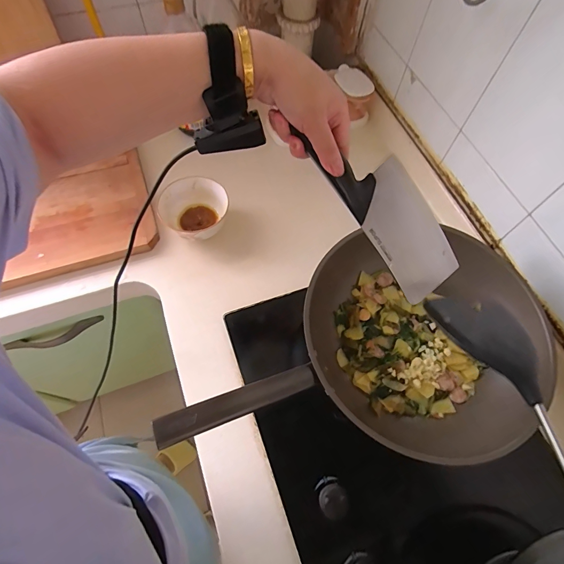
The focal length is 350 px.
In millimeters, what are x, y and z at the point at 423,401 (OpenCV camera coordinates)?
(202, 172, 494)

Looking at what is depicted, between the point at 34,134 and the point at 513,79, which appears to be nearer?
the point at 34,134

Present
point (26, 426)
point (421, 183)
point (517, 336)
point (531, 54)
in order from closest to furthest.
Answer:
point (26, 426) < point (517, 336) < point (531, 54) < point (421, 183)

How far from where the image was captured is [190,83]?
27.0 cm

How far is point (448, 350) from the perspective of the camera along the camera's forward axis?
0.529 meters

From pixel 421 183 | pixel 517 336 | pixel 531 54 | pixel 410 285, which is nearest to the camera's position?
pixel 517 336

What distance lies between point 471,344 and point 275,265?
0.402 metres

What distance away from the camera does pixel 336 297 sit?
54.8 centimetres

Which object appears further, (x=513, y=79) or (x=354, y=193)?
(x=513, y=79)

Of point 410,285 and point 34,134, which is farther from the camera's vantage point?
point 410,285

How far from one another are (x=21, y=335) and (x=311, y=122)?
0.727 meters

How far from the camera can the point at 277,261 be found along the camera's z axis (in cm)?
67.6

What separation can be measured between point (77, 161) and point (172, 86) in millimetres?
103

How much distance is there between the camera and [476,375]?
0.514 m

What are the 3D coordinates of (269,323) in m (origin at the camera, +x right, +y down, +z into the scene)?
(-0.034, 0.112, 0.931)

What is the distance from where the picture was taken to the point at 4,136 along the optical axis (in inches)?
8.50

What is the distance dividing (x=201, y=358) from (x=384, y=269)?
1.097 ft

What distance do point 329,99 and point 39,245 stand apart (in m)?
0.587

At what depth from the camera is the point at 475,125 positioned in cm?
61.8

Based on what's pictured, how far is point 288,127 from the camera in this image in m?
0.328

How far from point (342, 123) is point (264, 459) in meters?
0.467

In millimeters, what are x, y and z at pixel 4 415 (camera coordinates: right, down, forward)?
(-188, 90, 234)

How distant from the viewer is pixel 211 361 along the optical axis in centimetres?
56.5
